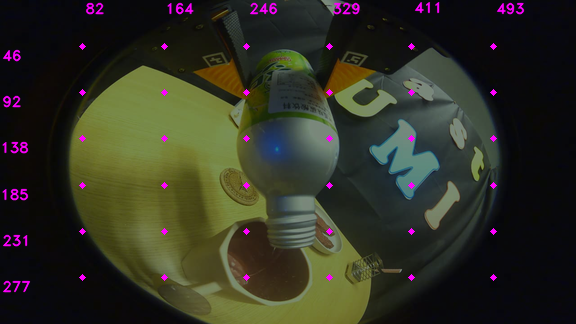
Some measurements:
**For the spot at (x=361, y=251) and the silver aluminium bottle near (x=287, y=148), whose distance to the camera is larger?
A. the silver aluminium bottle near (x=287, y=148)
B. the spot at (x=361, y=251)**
B

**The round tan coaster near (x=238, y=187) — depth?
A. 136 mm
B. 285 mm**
B

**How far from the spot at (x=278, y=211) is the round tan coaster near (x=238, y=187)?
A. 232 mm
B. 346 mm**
A

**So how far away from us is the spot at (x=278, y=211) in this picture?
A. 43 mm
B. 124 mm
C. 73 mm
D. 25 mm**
C

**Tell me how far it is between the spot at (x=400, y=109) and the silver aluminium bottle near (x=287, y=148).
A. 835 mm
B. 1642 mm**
A

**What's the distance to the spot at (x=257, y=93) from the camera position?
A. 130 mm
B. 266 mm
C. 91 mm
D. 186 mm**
C

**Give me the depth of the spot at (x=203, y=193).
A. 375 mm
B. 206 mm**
B

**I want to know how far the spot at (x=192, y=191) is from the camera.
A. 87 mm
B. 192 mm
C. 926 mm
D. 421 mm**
B

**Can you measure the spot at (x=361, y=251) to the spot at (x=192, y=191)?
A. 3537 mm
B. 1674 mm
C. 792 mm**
C

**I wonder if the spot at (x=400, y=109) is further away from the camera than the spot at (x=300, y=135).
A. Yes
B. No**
A

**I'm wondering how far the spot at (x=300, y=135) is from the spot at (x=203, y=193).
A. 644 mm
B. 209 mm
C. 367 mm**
B

